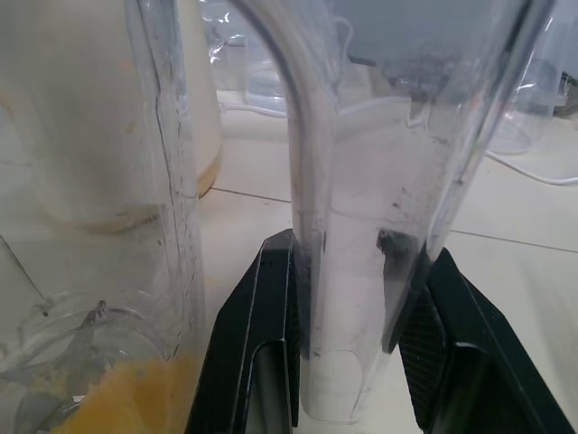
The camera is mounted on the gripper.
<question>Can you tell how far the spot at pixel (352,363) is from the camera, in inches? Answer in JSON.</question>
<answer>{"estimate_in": 3.1}</answer>
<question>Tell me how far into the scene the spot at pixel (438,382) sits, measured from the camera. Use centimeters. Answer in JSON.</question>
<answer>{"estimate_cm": 6.2}</answer>
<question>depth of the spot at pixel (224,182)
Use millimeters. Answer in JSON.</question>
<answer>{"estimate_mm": 290}</answer>
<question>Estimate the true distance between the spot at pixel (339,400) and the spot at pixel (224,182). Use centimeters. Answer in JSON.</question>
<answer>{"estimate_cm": 22.1}</answer>
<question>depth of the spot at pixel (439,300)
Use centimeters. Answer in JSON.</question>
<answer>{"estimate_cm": 6.4}</answer>
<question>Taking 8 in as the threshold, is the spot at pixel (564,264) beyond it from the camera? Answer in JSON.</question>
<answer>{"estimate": true}</answer>
